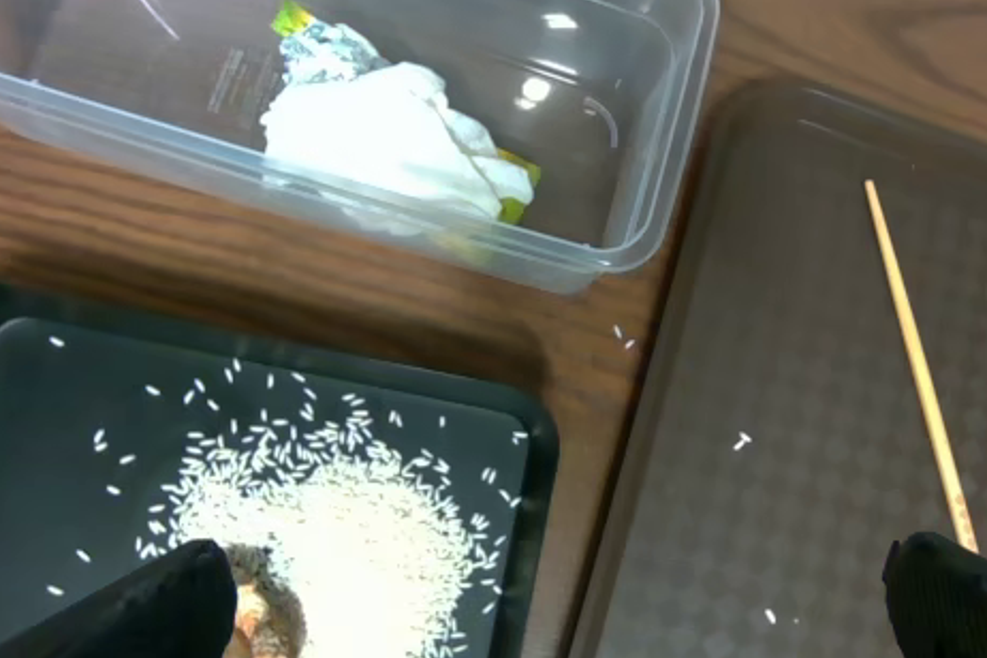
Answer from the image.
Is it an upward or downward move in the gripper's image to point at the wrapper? Up
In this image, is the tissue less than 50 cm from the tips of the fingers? Yes
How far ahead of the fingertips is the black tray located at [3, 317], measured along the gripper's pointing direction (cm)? 20.8 cm
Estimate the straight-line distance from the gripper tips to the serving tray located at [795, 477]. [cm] 27.9 cm
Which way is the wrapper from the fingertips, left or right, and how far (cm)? Left 10.7 cm
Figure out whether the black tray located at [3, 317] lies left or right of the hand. Left
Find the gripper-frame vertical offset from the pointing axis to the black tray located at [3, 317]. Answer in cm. Down 6.0 cm
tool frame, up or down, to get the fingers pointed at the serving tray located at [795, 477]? Down
